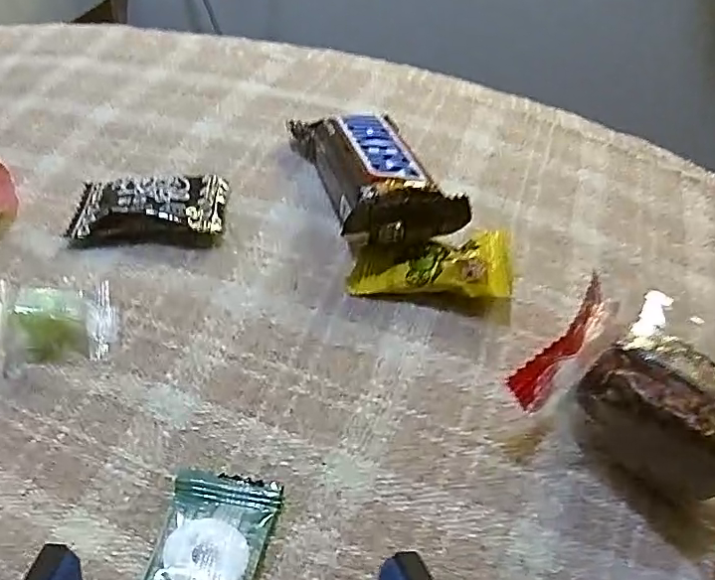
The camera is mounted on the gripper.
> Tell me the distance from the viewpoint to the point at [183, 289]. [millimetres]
I'd estimate 172 millimetres.
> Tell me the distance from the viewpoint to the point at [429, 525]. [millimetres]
I'd estimate 131 millimetres.
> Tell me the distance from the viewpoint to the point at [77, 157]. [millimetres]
I'd estimate 216 millimetres.
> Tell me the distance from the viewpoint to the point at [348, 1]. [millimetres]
I'd estimate 655 millimetres.
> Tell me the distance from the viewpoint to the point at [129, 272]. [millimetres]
I'd estimate 175 millimetres.
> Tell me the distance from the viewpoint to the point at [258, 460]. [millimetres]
I'd estimate 137 millimetres.
